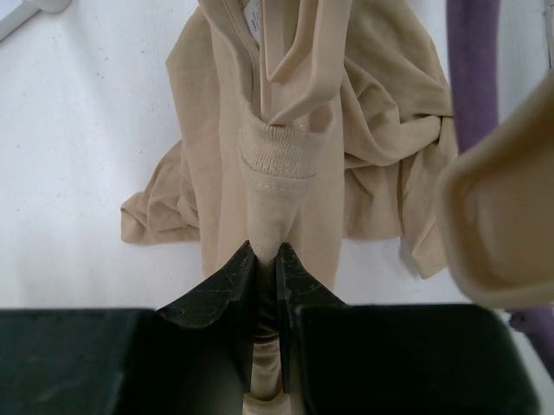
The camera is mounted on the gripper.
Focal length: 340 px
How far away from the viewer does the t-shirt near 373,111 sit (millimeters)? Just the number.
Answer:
263
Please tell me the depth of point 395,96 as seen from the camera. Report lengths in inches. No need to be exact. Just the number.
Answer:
10
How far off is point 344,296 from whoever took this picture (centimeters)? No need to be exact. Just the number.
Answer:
32
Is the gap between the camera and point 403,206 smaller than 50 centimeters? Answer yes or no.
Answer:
yes
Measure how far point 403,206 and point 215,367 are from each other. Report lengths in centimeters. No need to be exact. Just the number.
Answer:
26
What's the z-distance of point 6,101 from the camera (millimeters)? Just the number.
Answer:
392
